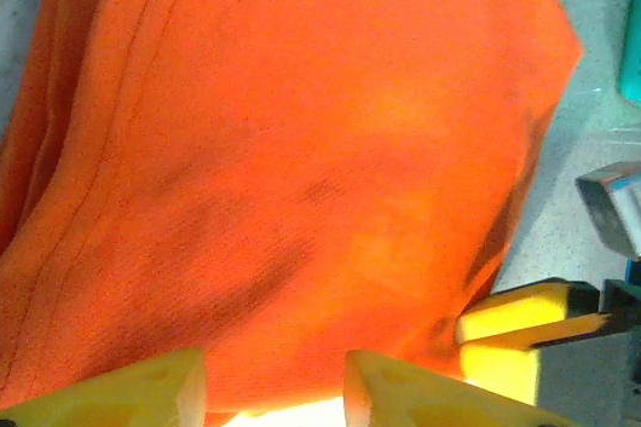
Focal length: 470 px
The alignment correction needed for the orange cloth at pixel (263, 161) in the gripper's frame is 4 mm left and 15 mm up.
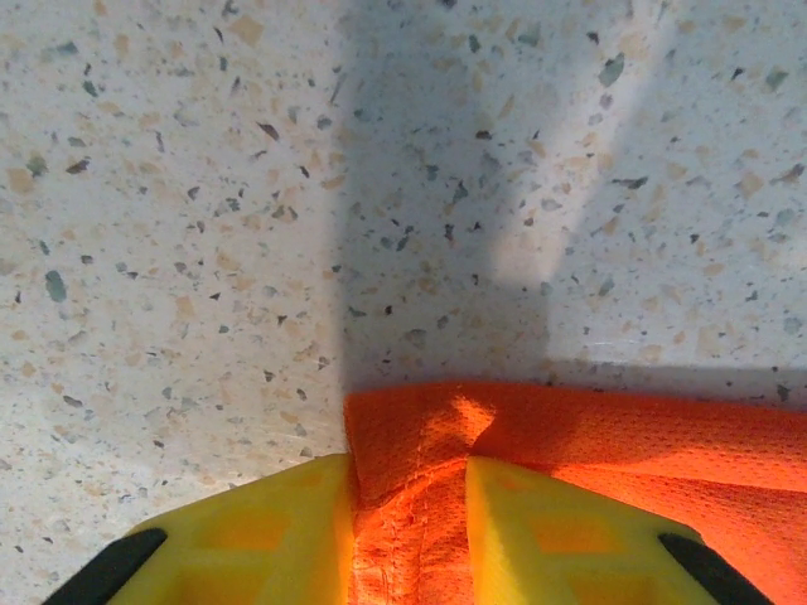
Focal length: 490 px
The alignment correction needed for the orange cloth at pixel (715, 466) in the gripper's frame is 53 mm right and 8 mm up.
